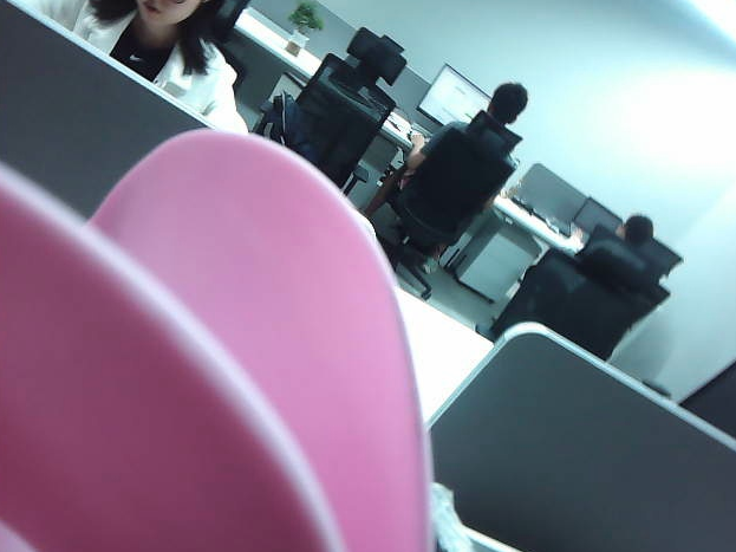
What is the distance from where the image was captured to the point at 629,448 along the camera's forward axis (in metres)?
0.71

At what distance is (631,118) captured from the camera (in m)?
4.23

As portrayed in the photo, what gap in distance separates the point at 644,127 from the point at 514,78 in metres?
1.15

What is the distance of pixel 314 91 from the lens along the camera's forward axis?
9.762ft

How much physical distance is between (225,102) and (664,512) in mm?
1229

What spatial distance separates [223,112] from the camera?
4.371 ft

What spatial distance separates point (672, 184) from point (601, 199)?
583mm

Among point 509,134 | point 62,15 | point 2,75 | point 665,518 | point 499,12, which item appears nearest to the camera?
point 2,75

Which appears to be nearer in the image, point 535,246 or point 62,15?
point 62,15

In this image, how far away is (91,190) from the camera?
1.834 feet

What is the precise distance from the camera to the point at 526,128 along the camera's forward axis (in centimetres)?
422.2

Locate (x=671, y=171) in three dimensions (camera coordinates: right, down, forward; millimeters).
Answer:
(2491, -853, 4404)

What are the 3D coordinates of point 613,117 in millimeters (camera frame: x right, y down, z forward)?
(1933, -1246, 4223)

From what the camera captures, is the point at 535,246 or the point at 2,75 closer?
the point at 2,75

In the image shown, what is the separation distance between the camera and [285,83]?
3.52 meters

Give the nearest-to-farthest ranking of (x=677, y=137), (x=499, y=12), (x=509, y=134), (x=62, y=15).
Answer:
(x=62, y=15) < (x=509, y=134) < (x=499, y=12) < (x=677, y=137)

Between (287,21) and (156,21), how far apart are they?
8.573 ft

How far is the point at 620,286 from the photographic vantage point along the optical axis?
2.15m

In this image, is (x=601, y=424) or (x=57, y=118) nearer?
(x=57, y=118)

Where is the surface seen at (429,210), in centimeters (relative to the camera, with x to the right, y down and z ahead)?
(38.4, -40.6, 334.4)

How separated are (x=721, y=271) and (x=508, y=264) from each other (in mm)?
1644

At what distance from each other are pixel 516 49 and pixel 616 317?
2581mm

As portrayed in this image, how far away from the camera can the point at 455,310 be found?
12.758 feet
